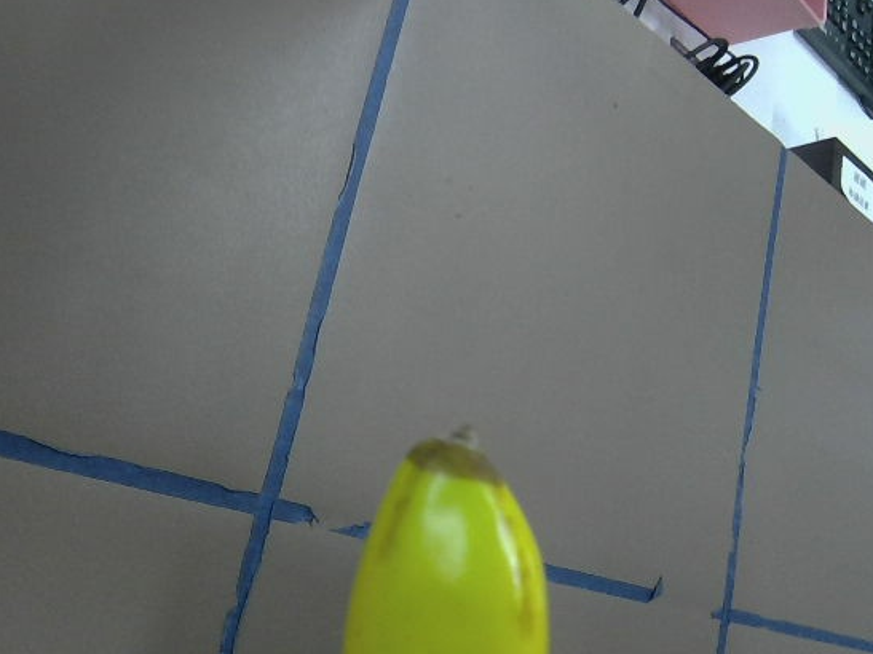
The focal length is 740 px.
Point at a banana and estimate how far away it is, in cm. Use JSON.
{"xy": [449, 592], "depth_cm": 13.8}
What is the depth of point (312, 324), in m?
0.379
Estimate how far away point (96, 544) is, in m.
0.314
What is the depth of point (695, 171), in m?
0.576
